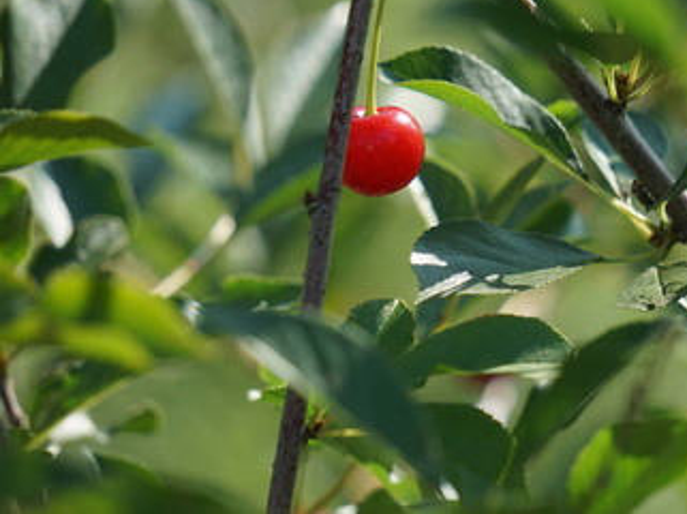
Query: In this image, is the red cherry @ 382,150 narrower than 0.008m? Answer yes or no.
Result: No.
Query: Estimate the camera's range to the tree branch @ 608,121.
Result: 0.369m.
